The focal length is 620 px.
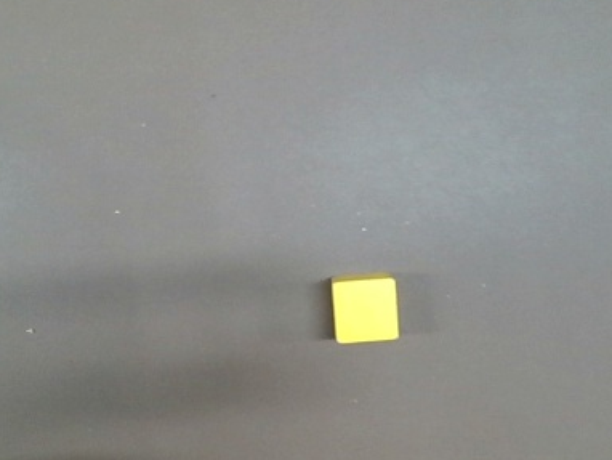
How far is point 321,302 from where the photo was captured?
53.8 cm

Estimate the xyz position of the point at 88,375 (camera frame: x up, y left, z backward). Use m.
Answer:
(-0.131, 0.195, -0.547)

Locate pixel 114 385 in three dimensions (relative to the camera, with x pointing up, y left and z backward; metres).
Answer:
(-0.140, 0.172, -0.546)

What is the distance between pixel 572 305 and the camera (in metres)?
0.531

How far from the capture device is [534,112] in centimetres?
52.6

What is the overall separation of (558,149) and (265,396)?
1.081 ft

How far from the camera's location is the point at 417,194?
532mm

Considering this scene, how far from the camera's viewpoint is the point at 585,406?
0.533m

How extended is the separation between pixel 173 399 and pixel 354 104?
0.991ft

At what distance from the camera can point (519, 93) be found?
52.6cm

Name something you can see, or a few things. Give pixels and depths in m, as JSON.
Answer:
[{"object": "block", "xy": [362, 310], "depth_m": 0.496}]

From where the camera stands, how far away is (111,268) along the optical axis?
0.543m

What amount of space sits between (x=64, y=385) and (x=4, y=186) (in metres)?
0.183

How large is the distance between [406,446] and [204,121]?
335 millimetres

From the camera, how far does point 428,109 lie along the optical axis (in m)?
0.529
